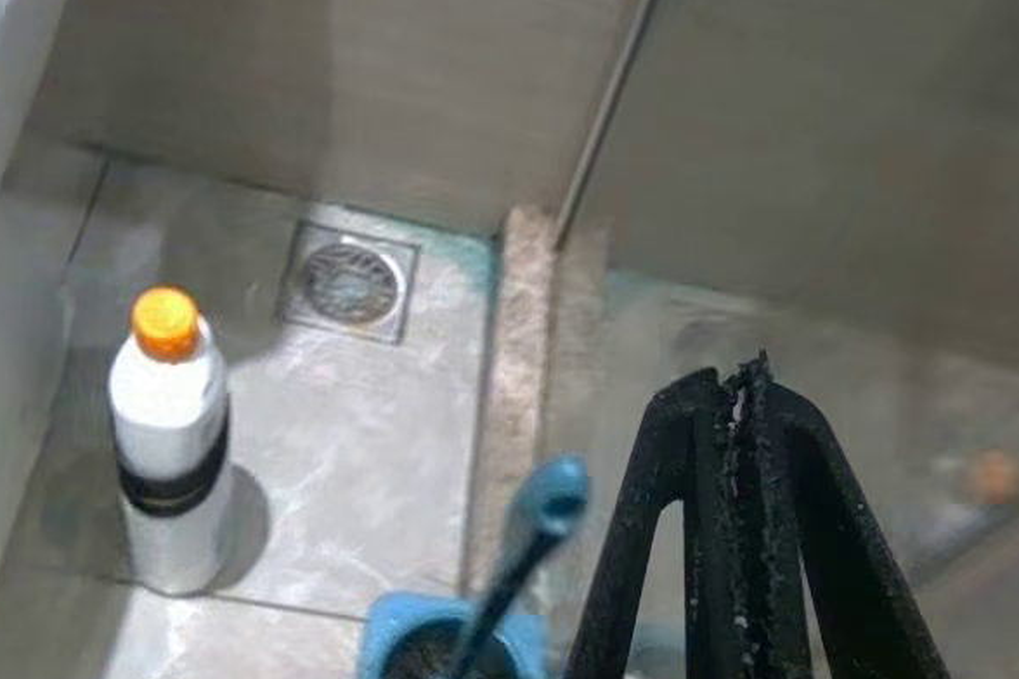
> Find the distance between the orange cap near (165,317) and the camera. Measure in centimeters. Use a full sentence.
Looking through the camera, the orange cap near (165,317) is about 54.0 cm away.
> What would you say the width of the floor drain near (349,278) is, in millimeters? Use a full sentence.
The real-world width of the floor drain near (349,278) is close to 97 mm.
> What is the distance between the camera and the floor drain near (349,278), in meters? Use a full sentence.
Along the camera's viewing axis, the floor drain near (349,278) is 0.919 m out.
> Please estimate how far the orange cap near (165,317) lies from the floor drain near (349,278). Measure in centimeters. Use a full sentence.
The orange cap near (165,317) and the floor drain near (349,278) are 38.8 cm apart.
